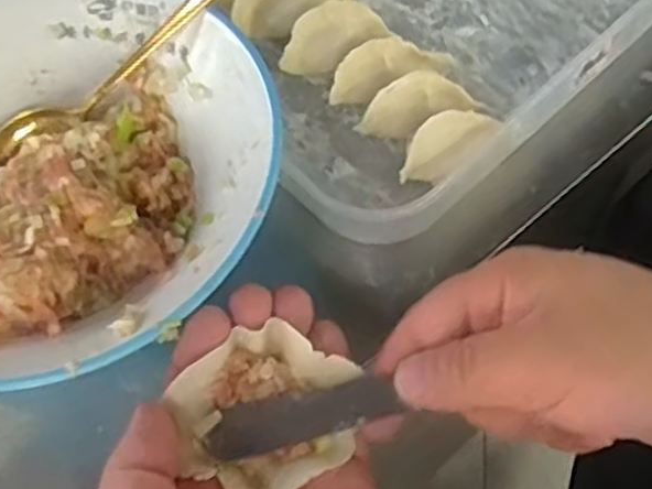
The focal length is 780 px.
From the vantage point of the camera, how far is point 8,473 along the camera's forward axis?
0.340m

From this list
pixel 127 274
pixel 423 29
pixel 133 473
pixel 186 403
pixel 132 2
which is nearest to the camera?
pixel 133 473

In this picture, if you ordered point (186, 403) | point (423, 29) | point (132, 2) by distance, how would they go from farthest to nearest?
point (423, 29) → point (132, 2) → point (186, 403)

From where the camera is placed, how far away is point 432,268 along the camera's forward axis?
0.362 meters

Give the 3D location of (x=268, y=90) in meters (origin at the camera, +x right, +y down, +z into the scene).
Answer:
(-0.024, -0.065, 0.334)

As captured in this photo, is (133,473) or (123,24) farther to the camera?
(123,24)

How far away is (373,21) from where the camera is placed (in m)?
0.397

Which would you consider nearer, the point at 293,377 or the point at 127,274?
the point at 293,377

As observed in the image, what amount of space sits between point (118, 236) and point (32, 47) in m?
0.117

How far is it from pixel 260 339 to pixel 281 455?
43 millimetres

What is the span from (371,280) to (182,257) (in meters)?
0.111

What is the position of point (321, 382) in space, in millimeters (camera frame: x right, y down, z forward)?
(-1, 52, 297)

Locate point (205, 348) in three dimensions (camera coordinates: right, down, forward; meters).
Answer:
(-0.044, 0.039, 0.296)

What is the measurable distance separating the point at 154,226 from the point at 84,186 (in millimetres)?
35

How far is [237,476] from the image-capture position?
288 mm

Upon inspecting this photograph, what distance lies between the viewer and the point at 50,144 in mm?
338

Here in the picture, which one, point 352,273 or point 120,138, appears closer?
point 120,138

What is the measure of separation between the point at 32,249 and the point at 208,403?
9.4 centimetres

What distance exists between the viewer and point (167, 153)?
0.369 meters

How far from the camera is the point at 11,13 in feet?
1.239

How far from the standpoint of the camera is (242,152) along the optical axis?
0.339 m

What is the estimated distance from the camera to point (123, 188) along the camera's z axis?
354 mm

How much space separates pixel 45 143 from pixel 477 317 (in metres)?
0.194
